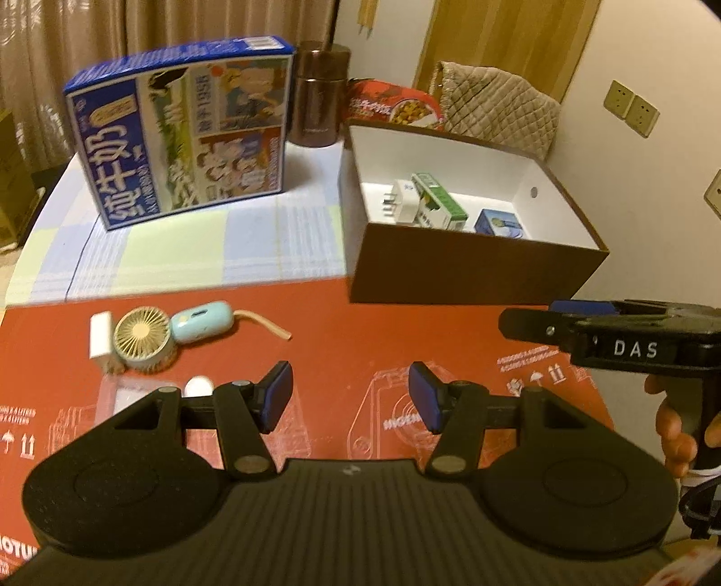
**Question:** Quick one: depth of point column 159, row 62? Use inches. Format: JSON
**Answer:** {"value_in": 10}

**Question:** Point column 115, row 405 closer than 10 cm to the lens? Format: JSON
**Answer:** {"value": false}

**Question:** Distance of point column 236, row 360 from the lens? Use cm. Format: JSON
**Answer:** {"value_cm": 32}

